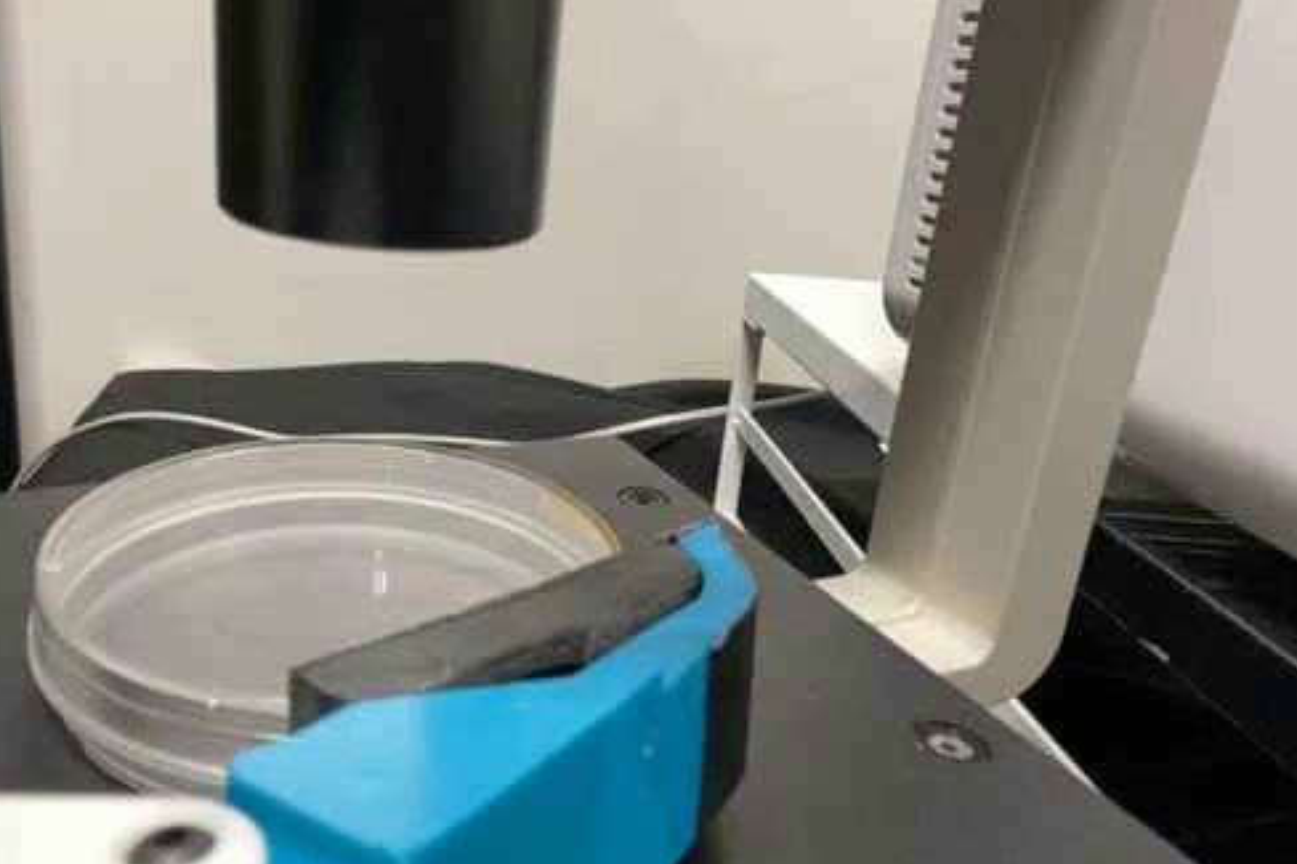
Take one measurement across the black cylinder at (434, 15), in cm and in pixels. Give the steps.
Real size: about 4.0 cm
Endpoints: (216, 15), (556, 15)
Apparent size = 556 - 216 = 340 px
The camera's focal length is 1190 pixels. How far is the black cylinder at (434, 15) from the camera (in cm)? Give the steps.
Distance = focal length * real size / apparent size = 1190 * 4.0 / 340 = 14.0 cm
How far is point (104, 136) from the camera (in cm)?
79.8
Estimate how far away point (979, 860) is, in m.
0.160
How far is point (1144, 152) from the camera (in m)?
0.199
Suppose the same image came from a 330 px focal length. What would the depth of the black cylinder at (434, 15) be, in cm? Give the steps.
Distance = focal length * real size / apparent size = 330 * 4.0 / 340 = 3.9 cm
